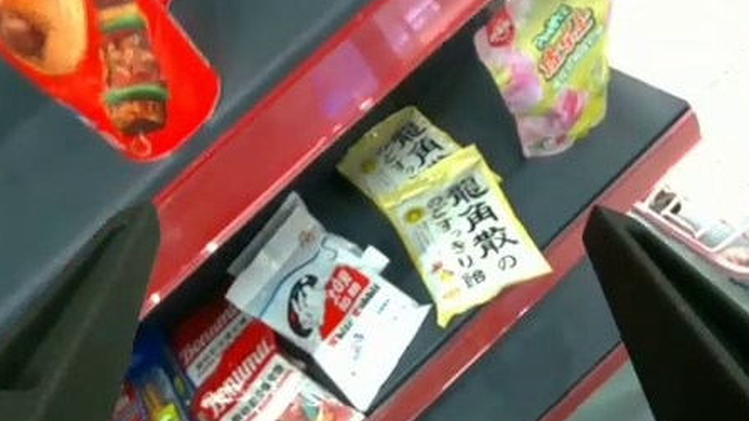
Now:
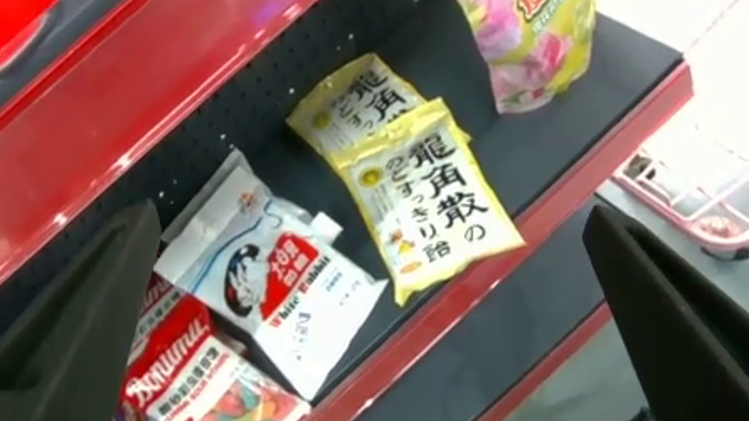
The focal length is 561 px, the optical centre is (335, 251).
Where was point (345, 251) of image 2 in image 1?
[393, 280]
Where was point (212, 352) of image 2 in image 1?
[278, 369]
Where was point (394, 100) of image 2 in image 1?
[433, 147]
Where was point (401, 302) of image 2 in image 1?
[443, 324]
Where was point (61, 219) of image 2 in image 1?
[214, 247]
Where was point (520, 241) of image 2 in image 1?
[548, 269]
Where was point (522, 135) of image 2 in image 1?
[547, 176]
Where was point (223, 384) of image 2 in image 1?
[287, 397]
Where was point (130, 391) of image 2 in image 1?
[205, 403]
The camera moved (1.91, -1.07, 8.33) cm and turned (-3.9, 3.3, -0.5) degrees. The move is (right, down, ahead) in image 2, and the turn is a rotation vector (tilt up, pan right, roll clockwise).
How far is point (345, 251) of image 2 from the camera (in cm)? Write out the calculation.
Match in image 1: (393, 280)
Lens distortion: small
Corrected for the turn = (393, 280) rotated by (3.9, -3.3, 0.5) degrees = (360, 242)
Shift in x = 360 − 345 = 15 px
Pixels from centre = 360 − 335 = 25 px
Depth = (focal length × move right − pixels from centre × move ahead) / shift = (561 × 1.91 − 25 × 8.33) / 15 = (1071.51 − 208.25) / 15 = 863.26 / 15 = 57.6 cm
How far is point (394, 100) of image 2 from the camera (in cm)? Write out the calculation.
Match in image 1: (433, 147)
Lens distortion: small
Corrected for the turn = (433, 147) rotated by (3.9, -3.3, 0.5) degrees = (402, 109)
Shift in y = 109 − 100 = 9 px, too small to triangulate
Estimated depth ≈ 61.7 cm
